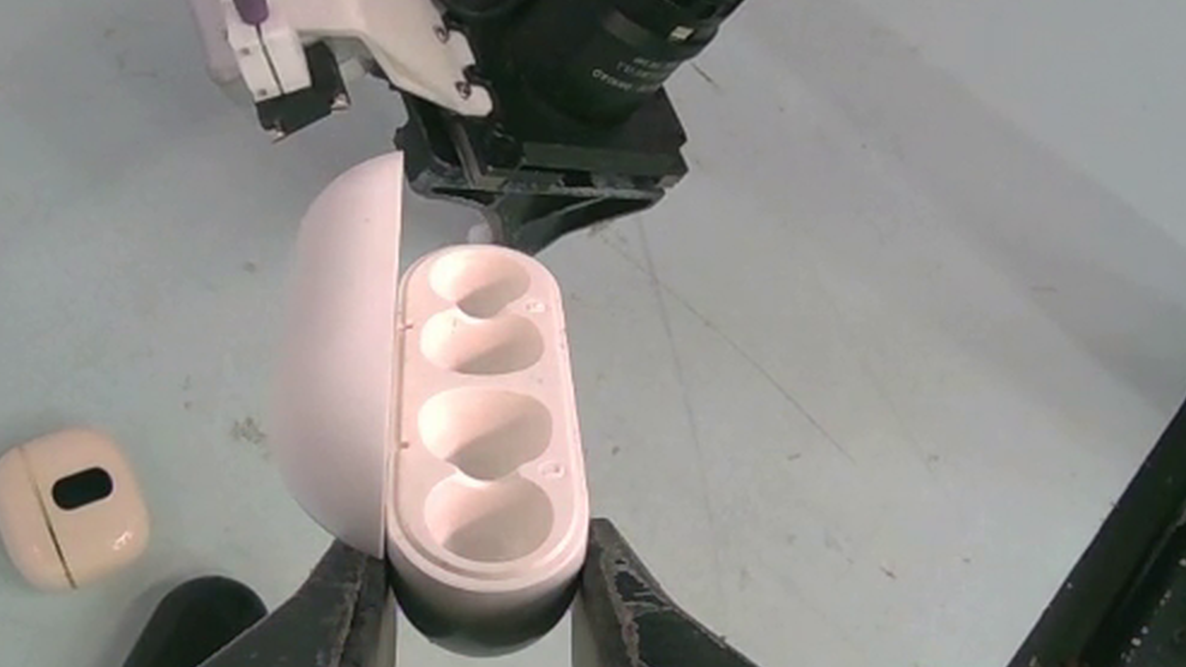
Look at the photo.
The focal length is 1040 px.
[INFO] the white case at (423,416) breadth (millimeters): 37
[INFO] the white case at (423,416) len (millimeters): 64
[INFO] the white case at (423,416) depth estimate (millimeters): 125
